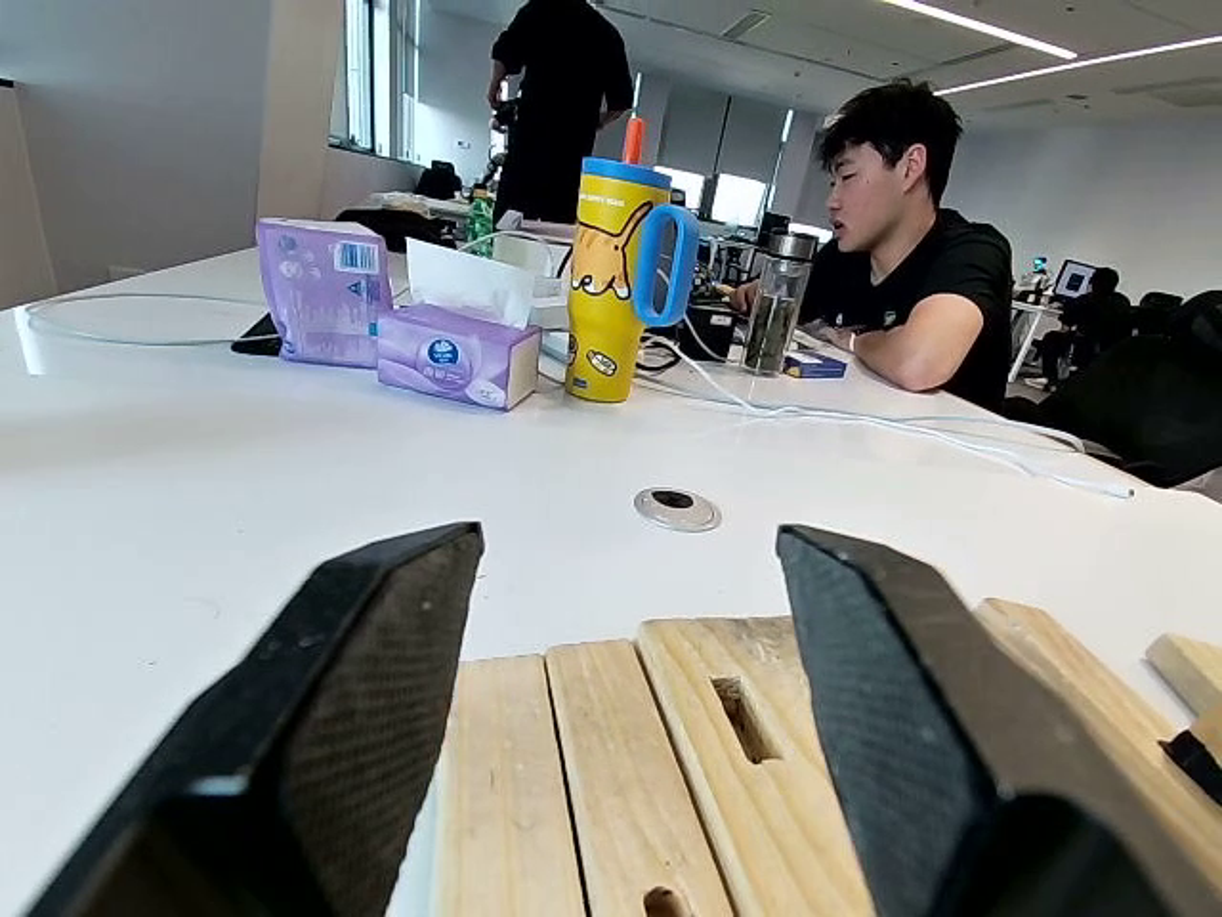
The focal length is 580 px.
Looking at this photo, which side of the purple tissue pack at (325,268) holds the yellow cup, left or right? Answer in JSON. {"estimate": "right"}
From the camera's own point of view, is the purple tissue pack toward its left or right? Answer in JSON. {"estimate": "left"}
